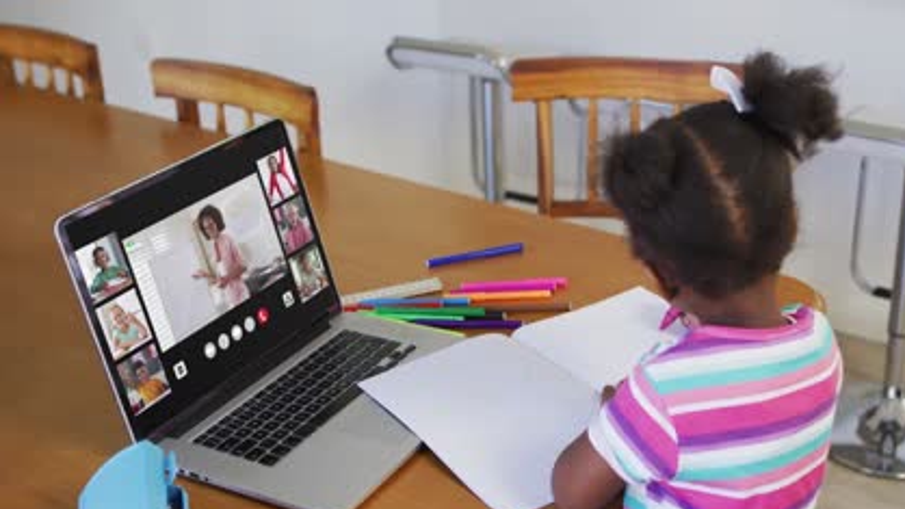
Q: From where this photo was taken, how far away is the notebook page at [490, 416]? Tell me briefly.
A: The notebook page at [490, 416] is at a depth of 193 centimeters.
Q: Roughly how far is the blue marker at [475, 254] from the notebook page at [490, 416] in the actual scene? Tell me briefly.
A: From the blue marker at [475, 254] to the notebook page at [490, 416] it is 44 centimeters.
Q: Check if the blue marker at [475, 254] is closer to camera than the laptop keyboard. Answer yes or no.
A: No
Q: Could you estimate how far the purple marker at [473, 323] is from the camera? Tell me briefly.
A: Looking through the camera, the purple marker at [473, 323] is about 214 centimeters away.
